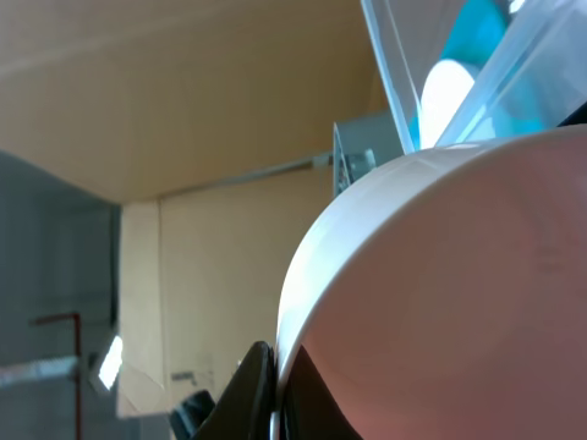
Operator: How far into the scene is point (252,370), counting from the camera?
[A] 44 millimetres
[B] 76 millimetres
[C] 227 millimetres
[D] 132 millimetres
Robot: B
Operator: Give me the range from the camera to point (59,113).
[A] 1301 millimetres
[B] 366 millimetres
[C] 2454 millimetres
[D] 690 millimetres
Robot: D
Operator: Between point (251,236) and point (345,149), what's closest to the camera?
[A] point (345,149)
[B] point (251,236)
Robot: A
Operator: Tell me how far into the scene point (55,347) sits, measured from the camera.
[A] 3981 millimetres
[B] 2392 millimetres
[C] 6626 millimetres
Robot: B
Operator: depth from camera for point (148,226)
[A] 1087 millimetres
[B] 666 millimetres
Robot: A
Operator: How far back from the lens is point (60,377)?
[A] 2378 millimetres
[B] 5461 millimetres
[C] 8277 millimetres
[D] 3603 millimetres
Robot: A
